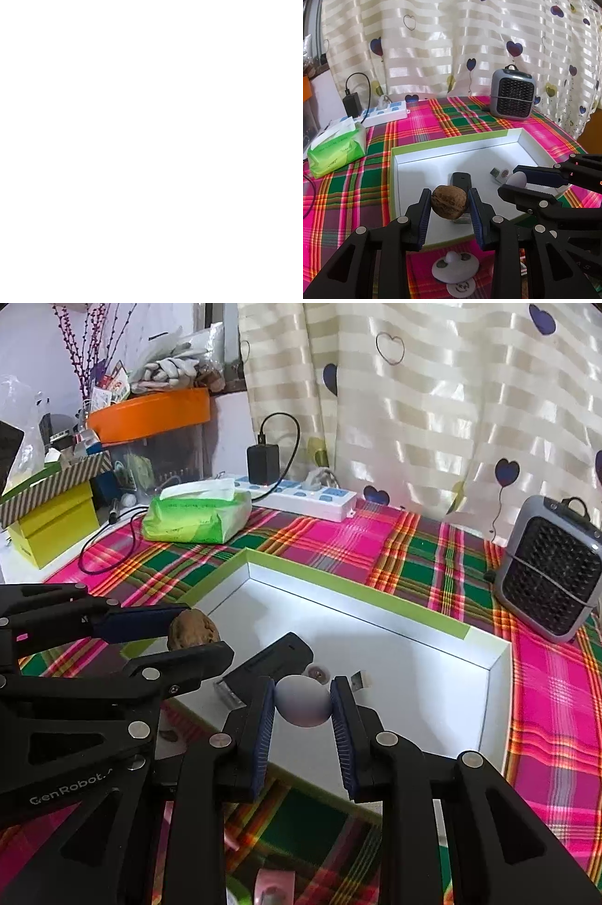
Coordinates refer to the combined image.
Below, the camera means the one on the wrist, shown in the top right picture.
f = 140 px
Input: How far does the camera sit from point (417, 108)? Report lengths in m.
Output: 0.398 m
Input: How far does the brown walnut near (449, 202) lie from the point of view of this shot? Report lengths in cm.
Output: 10.1 cm
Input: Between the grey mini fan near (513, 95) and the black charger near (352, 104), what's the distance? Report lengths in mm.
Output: 412 mm
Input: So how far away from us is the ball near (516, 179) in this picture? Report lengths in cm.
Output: 12.1 cm
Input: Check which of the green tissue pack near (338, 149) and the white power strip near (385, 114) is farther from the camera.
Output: The white power strip
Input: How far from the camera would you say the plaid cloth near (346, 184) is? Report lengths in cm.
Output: 18.3 cm
